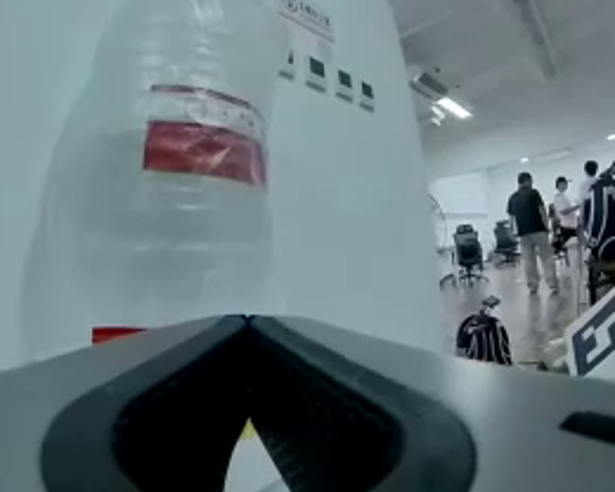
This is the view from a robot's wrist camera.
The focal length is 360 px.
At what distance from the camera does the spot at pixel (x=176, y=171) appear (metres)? 0.352 metres
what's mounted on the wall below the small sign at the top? a row of small switches or panels is on the wall below the sign.
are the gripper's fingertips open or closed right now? closed, tips touching
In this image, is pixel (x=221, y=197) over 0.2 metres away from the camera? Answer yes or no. Yes
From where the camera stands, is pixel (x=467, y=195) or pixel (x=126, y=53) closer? Pixel (x=126, y=53)
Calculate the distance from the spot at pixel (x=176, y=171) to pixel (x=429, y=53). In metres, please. 5.245 metres
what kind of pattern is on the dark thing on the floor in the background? it has black and white stripes.
